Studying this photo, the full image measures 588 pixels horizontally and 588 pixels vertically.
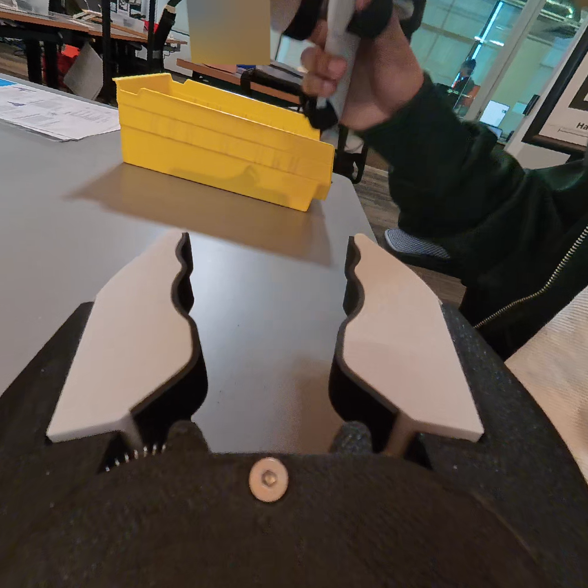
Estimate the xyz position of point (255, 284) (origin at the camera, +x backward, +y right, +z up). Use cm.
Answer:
(-29.8, -3.7, 1.2)

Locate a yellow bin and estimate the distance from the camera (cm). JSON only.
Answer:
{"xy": [222, 140], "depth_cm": 39.4}

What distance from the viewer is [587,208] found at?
31.3cm

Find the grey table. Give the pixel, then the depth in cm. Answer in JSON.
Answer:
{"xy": [10, 224], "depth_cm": 25.5}

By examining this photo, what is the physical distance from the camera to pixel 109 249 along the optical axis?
270 millimetres

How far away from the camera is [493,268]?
0.366m

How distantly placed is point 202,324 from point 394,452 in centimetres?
19.0

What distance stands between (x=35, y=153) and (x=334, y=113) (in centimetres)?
36.2

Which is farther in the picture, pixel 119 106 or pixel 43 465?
pixel 119 106

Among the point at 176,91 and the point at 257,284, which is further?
the point at 176,91

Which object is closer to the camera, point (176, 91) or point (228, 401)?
point (228, 401)

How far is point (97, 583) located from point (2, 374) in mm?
180

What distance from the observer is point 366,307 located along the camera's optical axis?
3.55 inches

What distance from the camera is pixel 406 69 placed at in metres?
0.259

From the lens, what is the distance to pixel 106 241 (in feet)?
0.911

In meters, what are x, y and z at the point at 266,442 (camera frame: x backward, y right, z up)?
(-0.191, -0.017, -0.079)

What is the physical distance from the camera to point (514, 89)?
3769 mm

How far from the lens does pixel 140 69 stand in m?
3.000

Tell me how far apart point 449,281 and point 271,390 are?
13.30 inches
